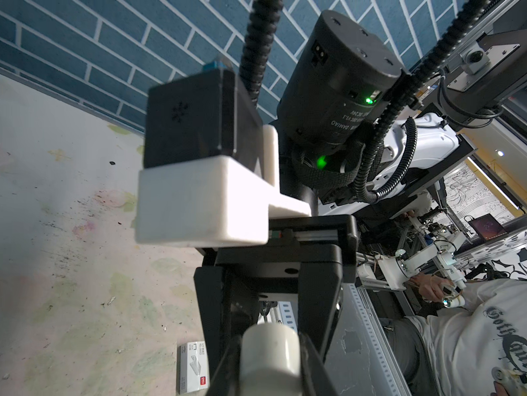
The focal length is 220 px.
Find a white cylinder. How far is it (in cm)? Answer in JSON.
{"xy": [271, 353], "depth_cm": 7.7}
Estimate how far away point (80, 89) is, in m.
0.445
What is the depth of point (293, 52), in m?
0.463
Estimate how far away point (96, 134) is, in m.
0.403
